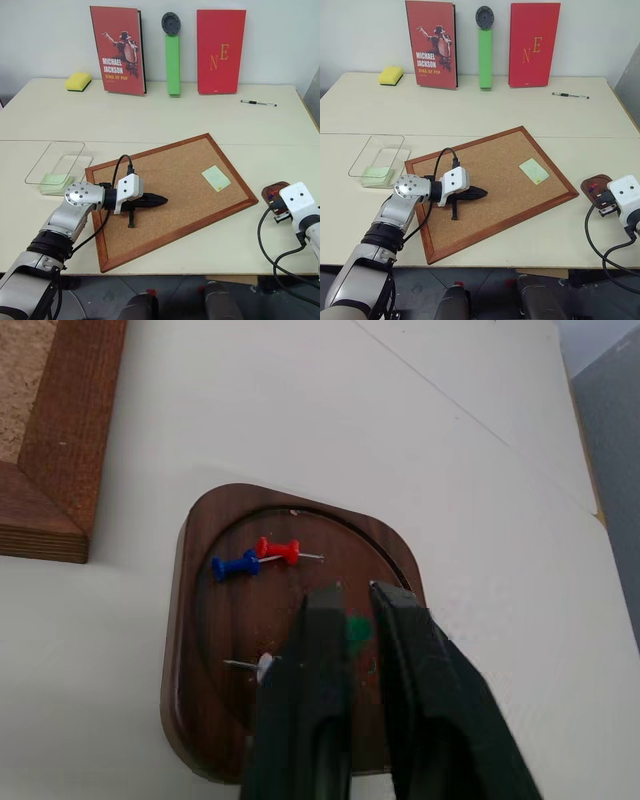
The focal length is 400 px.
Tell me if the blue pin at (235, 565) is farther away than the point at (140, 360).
no
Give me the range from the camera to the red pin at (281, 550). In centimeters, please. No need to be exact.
14 centimetres
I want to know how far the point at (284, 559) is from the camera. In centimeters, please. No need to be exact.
14 centimetres
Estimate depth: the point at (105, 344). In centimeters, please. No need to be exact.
13 centimetres
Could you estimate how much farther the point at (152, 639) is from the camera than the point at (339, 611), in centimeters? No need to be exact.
4 centimetres
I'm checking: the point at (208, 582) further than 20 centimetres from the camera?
no
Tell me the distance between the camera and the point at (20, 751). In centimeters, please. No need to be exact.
9 centimetres
